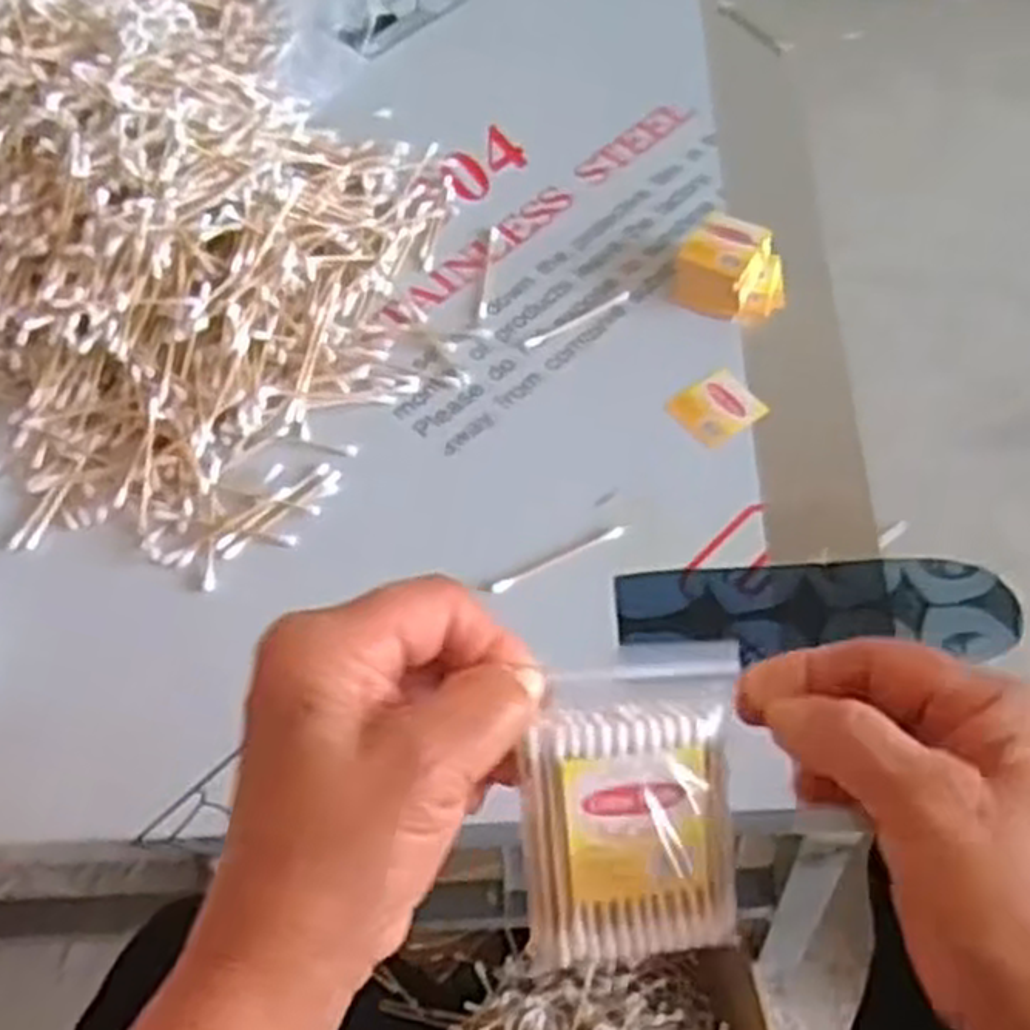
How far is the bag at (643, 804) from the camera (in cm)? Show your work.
Endpoints: (628, 647), (628, 962)
Physical size ≈ 8.9 cm
Size in pixels = 962 − 647 = 315 px
Focal length ≈ 1170 px
Depth = focal length × physical size ÷ size in pixels = 1170 × 8.9 ÷ 315 = 33.1 cm
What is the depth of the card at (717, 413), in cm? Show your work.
Endpoints: (685, 431), (745, 384)
Physical size ≈ 4.1 cm
Size in pixels = √((745 − 685)² + (431 − 384)²) = 76 px
Depth = focal length × physical size ÷ size in pixels = 1170 × 4.1 ÷ 76 = 63.1 cm
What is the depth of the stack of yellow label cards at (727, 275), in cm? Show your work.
Endpoints: (669, 284), (785, 284)
Physical size ≈ 6.6 cm
Size in pixels = 785 − 669 = 116 px
Depth = focal length × physical size ÷ size in pixels = 1170 × 6.6 ÷ 116 = 66.6 cm
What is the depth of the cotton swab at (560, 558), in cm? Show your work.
Endpoints: (486, 592), (626, 527)
Physical size ≈ 7.8 cm
Size in pixels = √((626 − 486)² + (592 − 527)²) = 154 px
Depth = focal length × physical size ÷ size in pixels = 1170 × 7.8 ÷ 154 = 59.3 cm
